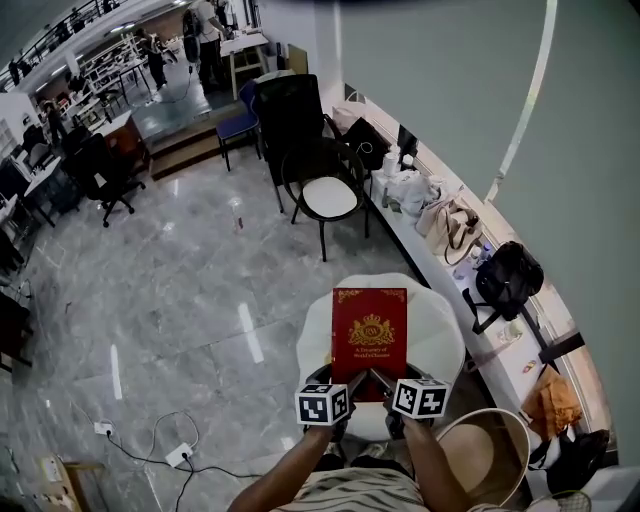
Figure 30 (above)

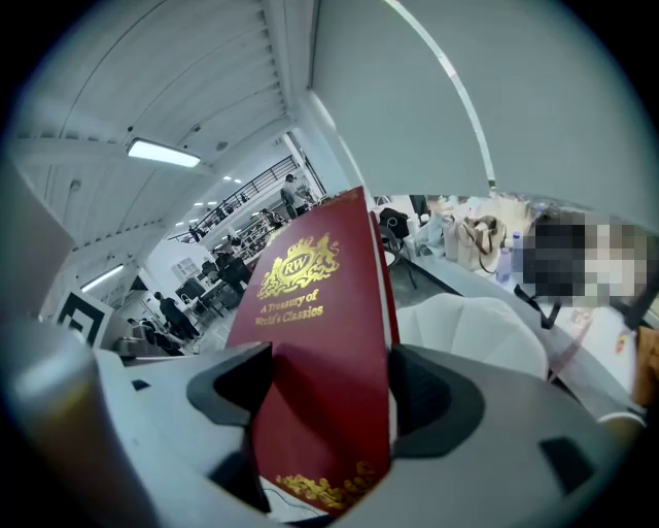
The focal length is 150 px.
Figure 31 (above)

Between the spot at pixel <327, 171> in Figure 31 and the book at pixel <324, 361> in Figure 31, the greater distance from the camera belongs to the spot at pixel <327, 171> in Figure 31.
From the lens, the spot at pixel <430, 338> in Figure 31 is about 66.0 cm away.
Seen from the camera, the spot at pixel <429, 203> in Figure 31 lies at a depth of 124.0 cm.
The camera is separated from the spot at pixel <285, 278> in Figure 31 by 12.0 cm.
